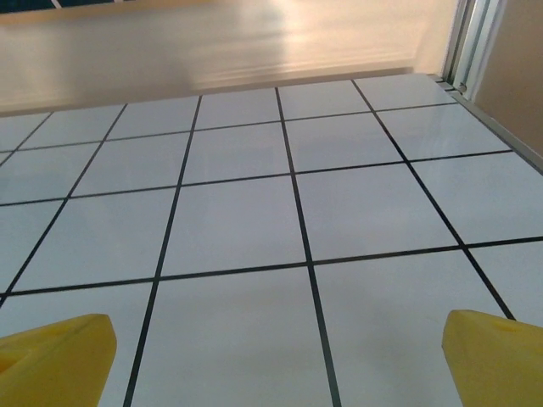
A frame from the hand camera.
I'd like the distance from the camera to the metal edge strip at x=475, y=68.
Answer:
Approximately 441 millimetres
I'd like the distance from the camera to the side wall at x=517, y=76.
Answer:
Approximately 379 millimetres
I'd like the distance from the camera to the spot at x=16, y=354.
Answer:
Approximately 70 millimetres
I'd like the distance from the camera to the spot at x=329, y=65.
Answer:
Approximately 461 millimetres
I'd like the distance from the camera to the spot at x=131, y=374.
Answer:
Approximately 172 millimetres
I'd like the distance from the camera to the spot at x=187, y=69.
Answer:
Approximately 449 millimetres
